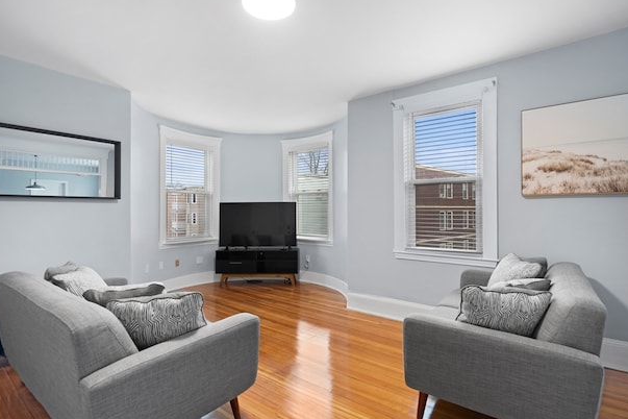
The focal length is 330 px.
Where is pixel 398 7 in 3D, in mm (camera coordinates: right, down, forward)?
(541, -1296, 2163)

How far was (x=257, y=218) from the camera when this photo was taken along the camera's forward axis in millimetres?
5395

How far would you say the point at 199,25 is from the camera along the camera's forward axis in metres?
2.34

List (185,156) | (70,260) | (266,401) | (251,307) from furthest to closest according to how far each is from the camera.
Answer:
(185,156) → (251,307) → (70,260) → (266,401)

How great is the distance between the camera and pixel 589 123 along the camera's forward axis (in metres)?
2.65

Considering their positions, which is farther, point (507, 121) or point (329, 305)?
point (329, 305)

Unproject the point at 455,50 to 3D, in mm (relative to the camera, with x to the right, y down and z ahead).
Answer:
(1177, -1322, 2807)

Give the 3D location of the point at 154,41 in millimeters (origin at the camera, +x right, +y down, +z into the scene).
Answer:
(-1226, -1292, 2549)

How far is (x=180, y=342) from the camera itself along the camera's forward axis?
150 cm

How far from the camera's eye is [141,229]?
446cm

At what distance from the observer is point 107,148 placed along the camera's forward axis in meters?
3.41

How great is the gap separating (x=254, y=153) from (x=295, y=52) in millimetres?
3296

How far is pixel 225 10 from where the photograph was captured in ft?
7.12

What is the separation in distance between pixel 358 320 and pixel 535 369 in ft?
7.36

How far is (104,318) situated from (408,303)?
2973 millimetres

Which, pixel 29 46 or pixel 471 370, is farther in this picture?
pixel 29 46

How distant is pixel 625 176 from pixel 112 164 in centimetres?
451

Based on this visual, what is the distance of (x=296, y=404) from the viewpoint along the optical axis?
6.77ft

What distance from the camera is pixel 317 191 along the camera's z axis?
553cm

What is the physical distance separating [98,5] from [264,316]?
310 cm

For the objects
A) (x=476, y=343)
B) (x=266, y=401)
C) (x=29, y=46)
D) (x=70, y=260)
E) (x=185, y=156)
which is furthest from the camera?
(x=185, y=156)

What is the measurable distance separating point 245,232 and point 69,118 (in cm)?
282

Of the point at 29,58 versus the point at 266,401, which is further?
the point at 29,58
